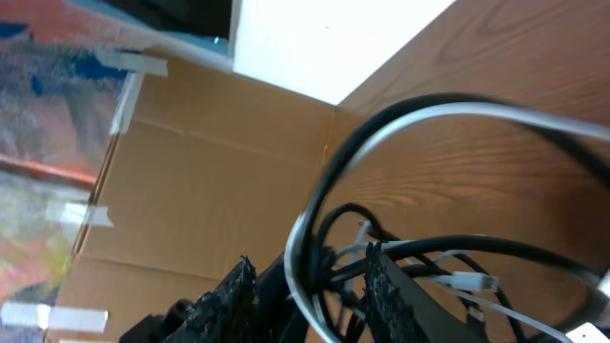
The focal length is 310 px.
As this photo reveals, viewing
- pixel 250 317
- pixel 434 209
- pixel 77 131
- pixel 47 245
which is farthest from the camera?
pixel 77 131

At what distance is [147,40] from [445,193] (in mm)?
892

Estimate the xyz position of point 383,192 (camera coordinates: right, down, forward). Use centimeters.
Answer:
(15.2, 4.3, 57.7)

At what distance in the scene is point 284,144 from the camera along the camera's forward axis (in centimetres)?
95.1

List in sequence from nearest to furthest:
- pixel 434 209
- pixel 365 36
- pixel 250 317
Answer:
pixel 250 317, pixel 434 209, pixel 365 36

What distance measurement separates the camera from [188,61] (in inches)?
35.76

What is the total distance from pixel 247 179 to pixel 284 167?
0.389ft

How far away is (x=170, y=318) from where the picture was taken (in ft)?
0.51

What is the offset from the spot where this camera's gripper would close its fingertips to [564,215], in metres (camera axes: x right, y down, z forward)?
(0.228, 0.005, 0.171)

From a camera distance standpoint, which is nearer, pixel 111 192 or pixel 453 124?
pixel 453 124

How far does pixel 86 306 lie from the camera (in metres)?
0.76

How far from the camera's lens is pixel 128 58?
2.838 feet

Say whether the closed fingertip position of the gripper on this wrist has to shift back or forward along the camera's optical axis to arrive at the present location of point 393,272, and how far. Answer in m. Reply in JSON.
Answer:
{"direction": "back", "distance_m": 0.018}

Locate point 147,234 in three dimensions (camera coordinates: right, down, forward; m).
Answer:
(-0.412, 0.173, 0.818)

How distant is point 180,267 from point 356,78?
0.69 m

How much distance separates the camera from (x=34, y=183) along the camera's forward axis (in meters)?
0.77

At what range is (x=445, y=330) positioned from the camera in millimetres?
54

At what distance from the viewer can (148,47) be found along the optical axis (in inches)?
34.78

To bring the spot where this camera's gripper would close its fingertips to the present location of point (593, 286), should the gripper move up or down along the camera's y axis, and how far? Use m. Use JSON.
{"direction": "down", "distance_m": 0.054}

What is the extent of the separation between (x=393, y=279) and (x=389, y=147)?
0.56 metres

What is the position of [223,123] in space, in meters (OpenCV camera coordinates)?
(-0.231, -0.136, 0.909)

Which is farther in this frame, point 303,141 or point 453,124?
point 303,141

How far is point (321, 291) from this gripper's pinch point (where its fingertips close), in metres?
0.04

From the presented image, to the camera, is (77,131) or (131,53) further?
(131,53)

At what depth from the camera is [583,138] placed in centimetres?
26.8

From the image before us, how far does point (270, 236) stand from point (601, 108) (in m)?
0.77

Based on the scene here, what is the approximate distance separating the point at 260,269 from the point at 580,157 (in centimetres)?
77.4
